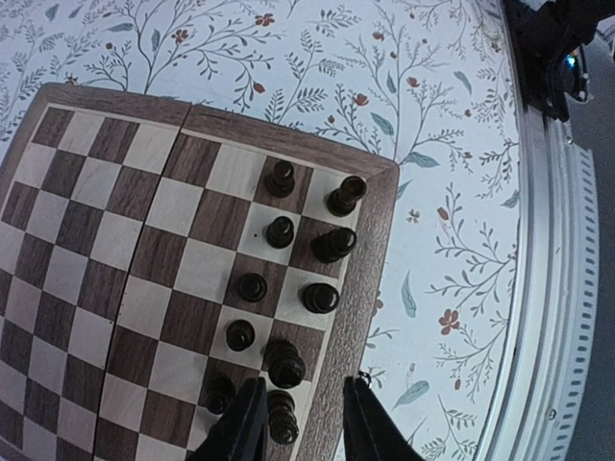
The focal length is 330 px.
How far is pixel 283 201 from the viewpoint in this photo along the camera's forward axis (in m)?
0.190

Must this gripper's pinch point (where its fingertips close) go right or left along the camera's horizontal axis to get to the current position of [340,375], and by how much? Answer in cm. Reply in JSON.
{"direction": "right", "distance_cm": 2.0}

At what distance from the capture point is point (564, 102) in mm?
272

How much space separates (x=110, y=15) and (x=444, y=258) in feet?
1.214

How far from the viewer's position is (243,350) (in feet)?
0.533

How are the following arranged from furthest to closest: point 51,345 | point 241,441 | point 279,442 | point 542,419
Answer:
point 542,419, point 51,345, point 279,442, point 241,441

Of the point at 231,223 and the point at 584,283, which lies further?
the point at 584,283

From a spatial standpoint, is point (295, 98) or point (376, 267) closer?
point (376, 267)

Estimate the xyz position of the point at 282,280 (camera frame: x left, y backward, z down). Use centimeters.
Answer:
(1.2, -18.1, 3.1)

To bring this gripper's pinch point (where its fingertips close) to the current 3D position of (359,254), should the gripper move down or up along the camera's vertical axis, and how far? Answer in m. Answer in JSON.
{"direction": "up", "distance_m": 0.035}

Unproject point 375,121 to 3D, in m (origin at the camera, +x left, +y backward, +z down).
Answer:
(-0.054, -0.240, -0.080)

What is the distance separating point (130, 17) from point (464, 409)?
442mm

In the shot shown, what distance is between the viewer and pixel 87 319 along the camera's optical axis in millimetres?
160

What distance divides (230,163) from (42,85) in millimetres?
182

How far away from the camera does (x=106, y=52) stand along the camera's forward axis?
0.226m

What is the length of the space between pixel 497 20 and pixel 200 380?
0.472 metres

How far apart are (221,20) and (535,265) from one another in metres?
0.348

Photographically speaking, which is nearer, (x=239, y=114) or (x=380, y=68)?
(x=239, y=114)

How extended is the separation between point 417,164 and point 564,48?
0.788 ft

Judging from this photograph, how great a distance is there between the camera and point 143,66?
0.744 ft

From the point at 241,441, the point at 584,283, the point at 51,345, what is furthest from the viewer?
the point at 584,283

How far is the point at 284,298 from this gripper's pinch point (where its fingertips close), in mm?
87

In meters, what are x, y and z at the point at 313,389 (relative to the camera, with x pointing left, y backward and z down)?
(-0.005, -0.170, 0.092)

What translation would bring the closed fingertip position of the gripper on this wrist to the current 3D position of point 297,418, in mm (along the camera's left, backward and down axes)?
(4, -71, 58)

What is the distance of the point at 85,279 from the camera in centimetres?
16.4

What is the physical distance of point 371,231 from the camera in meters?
0.194

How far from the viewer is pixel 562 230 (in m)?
0.244
